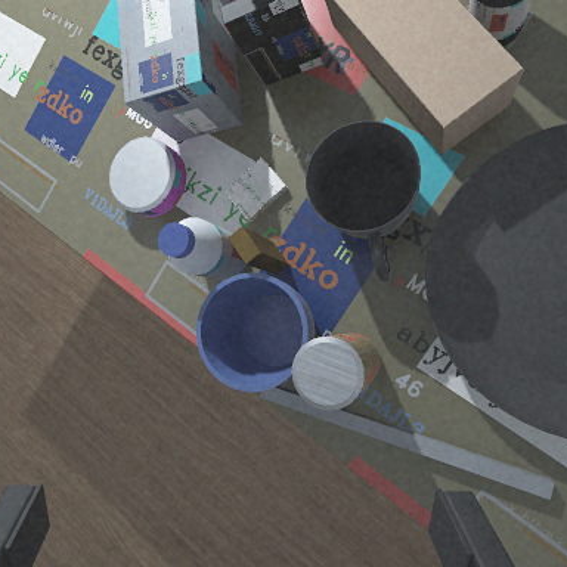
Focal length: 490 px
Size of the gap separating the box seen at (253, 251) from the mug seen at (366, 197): 6 centimetres
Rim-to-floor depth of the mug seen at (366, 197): 8 centimetres
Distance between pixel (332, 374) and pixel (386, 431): 14 centimetres
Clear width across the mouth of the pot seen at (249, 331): 10 centimetres
